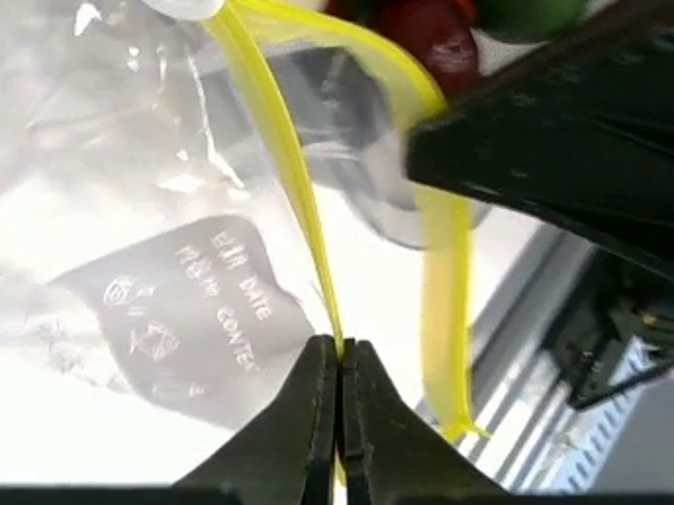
**Question:** What depth does the camera see the point at (488, 394) at, in mm? A rough figure will do.
**Answer:** 433 mm

**Question:** Next: the point at (118, 437) or the point at (649, 288), which is closer to the camera?
**Answer:** The point at (118, 437)

**Question:** is the point at (247, 198) nearer to camera compared to the point at (441, 167)
Answer yes or no.
**Answer:** No

**Question:** What's the distance to the point at (67, 280) from the camera position, in mm? A rough figure will do.
**Answer:** 281 mm

**Question:** Tell me the distance between the point at (118, 437) and the point at (247, 198). [mm] A rough figure will do.
**Answer:** 106 mm

**Question:** The point at (179, 204) to the point at (649, 288), how far, in mm? A rough figure will do.
**Answer:** 332 mm

